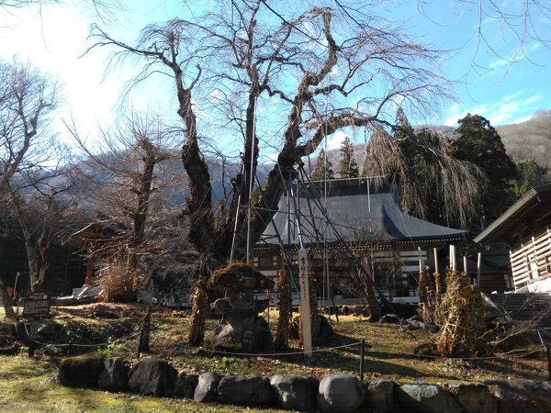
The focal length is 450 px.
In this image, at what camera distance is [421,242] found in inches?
845

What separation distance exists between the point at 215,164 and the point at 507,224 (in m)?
13.5

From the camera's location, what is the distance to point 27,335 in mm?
9448

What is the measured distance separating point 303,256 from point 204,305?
2.01 metres

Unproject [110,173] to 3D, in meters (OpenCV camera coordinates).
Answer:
(-6.35, -1.26, 17.41)

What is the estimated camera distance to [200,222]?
12133 millimetres

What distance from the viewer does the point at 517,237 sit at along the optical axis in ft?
72.7

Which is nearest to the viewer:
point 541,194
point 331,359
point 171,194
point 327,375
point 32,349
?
point 327,375

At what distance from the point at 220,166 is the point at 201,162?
1.33 m

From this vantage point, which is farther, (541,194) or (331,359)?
(541,194)

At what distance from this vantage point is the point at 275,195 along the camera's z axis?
39.6ft

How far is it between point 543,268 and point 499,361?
12.7 m

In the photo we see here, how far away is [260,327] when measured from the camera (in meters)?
7.86

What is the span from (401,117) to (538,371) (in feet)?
16.2

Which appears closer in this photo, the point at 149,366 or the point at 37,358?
the point at 149,366

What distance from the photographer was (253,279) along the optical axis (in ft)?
26.0

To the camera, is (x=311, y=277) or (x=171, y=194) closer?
(x=311, y=277)

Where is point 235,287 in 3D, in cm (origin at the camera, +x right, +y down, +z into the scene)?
(-70, 141, 789)

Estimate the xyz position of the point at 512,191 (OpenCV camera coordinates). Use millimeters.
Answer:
(19789, -1264, 38266)

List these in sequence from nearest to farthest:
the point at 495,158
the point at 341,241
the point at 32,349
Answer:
the point at 32,349, the point at 341,241, the point at 495,158

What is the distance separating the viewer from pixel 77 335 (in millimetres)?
10008

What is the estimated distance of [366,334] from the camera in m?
9.72

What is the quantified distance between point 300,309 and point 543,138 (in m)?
61.6
